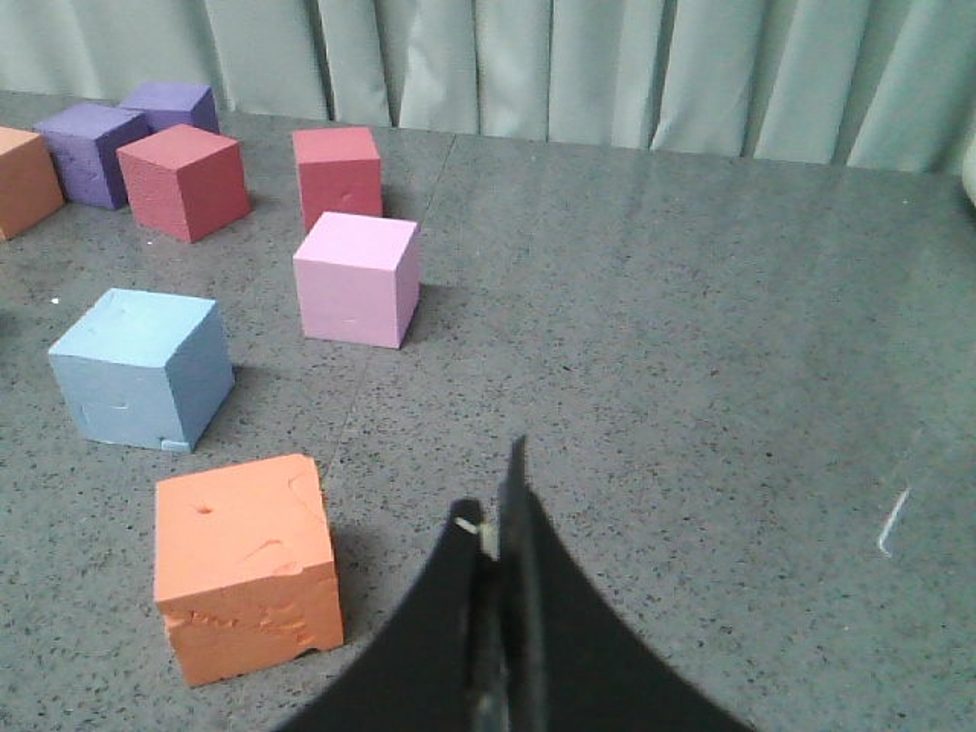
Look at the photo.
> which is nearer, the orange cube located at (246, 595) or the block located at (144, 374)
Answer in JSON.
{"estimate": "orange cube"}
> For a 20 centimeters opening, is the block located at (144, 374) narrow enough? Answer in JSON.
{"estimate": true}
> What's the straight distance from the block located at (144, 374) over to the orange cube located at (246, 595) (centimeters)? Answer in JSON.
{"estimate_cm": 14.5}
